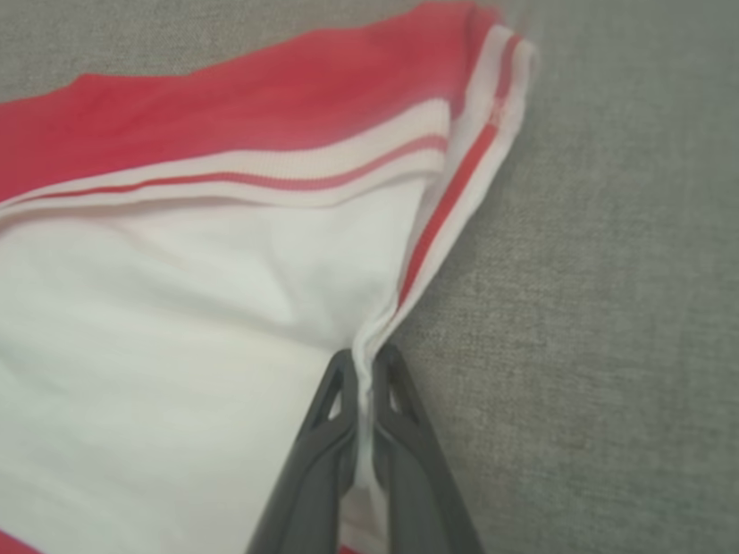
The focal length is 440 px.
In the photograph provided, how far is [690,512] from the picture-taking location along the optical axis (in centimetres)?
7.7

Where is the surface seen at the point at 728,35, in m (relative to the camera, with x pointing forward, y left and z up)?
(0.108, -0.085, 0.057)

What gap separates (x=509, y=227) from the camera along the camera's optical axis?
0.101 meters

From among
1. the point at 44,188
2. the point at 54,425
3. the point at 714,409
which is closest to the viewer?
the point at 714,409

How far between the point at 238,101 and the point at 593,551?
135 mm

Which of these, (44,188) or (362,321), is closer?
(362,321)

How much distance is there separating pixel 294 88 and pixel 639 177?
0.085 meters

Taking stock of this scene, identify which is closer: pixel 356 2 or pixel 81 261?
pixel 81 261

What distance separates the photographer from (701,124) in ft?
0.330

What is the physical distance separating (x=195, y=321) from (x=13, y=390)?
53mm

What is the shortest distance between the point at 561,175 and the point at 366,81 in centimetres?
5.1

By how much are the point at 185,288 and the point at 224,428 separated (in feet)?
0.114

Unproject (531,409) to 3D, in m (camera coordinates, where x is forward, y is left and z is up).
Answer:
(0.088, -0.033, -0.027)

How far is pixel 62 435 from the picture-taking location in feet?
0.335

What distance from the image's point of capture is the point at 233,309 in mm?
102

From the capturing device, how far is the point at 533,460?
0.280 ft

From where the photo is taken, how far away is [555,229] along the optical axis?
9.9cm

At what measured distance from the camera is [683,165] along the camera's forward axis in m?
0.098

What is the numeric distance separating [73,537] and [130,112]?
0.118 meters

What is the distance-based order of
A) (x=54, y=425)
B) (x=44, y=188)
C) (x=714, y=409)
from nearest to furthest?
(x=714, y=409) → (x=54, y=425) → (x=44, y=188)

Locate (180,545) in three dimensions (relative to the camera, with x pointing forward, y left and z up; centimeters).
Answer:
(9.2, 4.2, -6.0)

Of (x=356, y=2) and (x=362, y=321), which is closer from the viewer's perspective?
(x=362, y=321)

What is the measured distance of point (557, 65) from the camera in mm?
113
